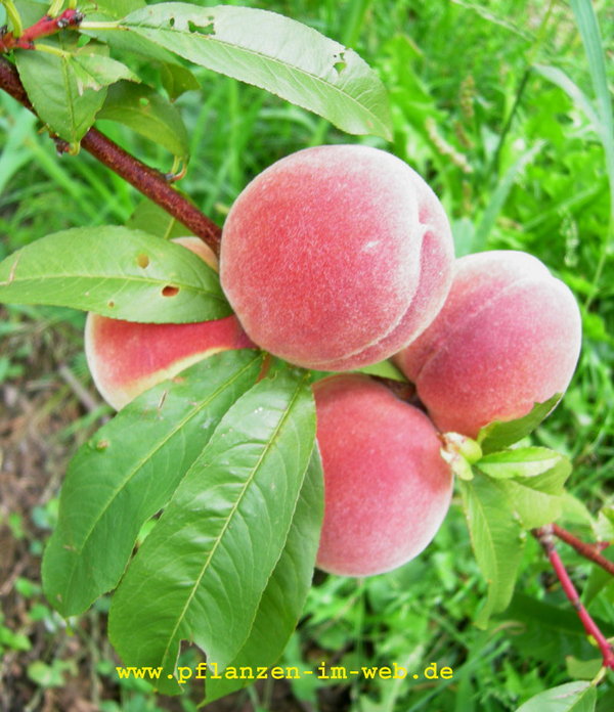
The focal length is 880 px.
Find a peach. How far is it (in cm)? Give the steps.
Location: (337, 256)
Endpoints: (226, 295), (445, 219)
Size in the image = √((445 - 226)² + (295 - 219)²) = 232 px
Real size ≈ 6.4 cm
Distance = focal length · real size / size in the image = 880 · 6.4 / 232 = 24.3 cm
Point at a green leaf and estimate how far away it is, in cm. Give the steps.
Location: (219, 535)
Endpoints: (148, 664), (305, 372)
Size in the image = √((305 - 148)² + (664 - 372)²) = 332 px
Real size ≈ 9.1 cm
Distance = focal length · real size / size in the image = 880 · 9.1 / 332 = 24.1 cm
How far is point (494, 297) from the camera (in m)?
0.27
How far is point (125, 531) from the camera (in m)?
0.25
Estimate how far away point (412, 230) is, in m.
0.24
